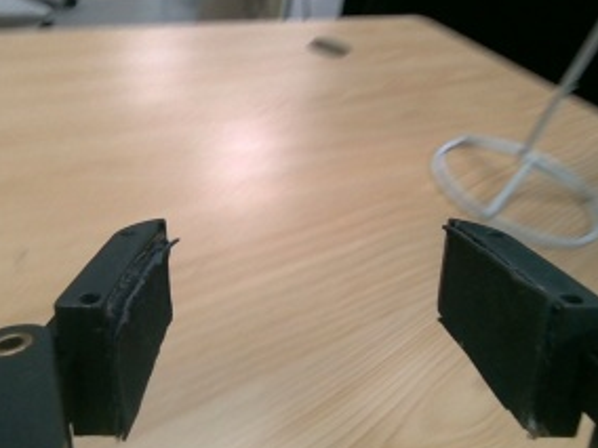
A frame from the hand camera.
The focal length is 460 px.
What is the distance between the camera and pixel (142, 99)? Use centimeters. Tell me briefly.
In camera coordinates, pixel (142, 99) has a depth of 37.7 cm.
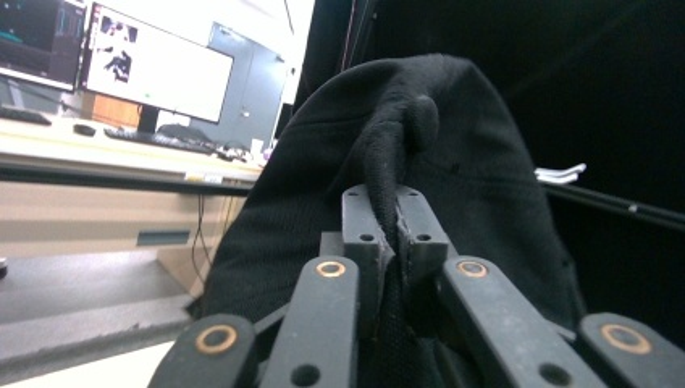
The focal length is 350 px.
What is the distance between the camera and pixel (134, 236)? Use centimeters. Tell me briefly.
In camera coordinates, pixel (134, 236) has a depth of 142.3 cm.
